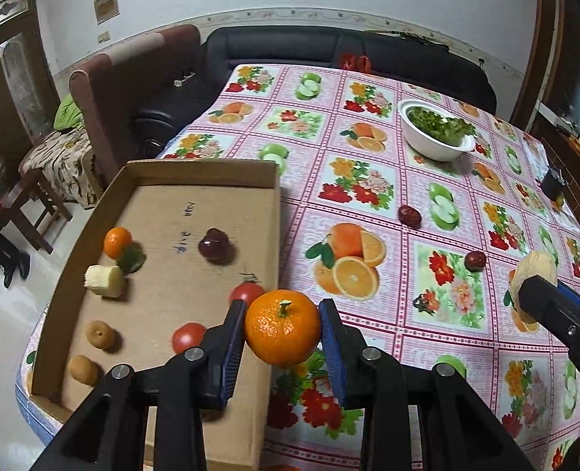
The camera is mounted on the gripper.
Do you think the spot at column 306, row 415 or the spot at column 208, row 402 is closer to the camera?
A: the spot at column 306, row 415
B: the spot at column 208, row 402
B
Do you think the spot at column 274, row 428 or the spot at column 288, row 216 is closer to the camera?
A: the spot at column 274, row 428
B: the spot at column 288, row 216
A
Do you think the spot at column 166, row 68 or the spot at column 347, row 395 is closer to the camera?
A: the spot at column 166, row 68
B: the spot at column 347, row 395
B
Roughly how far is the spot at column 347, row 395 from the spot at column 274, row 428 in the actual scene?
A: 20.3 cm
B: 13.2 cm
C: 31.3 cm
B
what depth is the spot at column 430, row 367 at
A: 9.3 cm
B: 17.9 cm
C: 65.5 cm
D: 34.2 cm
B
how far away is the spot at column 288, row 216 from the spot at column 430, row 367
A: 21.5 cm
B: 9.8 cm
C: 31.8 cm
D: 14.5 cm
A
